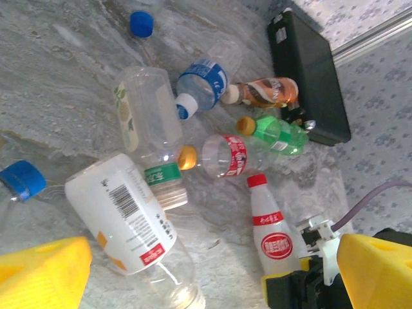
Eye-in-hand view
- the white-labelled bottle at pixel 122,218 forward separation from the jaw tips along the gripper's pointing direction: 0.10 m.
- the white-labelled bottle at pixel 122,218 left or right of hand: Left.
